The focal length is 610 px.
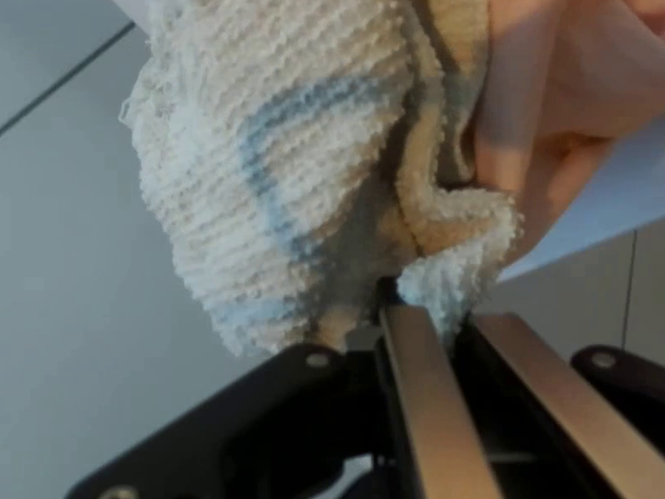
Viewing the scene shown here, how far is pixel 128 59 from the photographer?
1.009 m

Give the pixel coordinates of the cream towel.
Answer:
(280,131)

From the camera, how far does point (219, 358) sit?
2.598 ft

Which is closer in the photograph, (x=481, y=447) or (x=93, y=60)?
(x=481, y=447)

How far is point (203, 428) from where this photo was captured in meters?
0.095

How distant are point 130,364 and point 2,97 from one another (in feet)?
1.629

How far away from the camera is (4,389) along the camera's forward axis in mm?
715

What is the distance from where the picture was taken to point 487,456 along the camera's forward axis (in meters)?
0.088

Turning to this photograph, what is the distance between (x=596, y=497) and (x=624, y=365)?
4.3 cm

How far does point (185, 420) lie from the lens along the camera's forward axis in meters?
0.097

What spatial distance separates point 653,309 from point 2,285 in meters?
0.812

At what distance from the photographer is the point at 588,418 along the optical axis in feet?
0.320

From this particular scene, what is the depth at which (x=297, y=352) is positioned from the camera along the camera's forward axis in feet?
0.386

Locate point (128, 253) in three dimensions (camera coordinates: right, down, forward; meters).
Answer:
(-0.282, 0.005, 0.834)

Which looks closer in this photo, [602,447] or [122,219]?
[602,447]

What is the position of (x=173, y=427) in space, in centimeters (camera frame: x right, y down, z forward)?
(-2.5, 2.8, 9.5)

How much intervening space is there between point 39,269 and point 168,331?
7.57 inches

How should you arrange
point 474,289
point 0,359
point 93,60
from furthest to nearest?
point 93,60
point 0,359
point 474,289
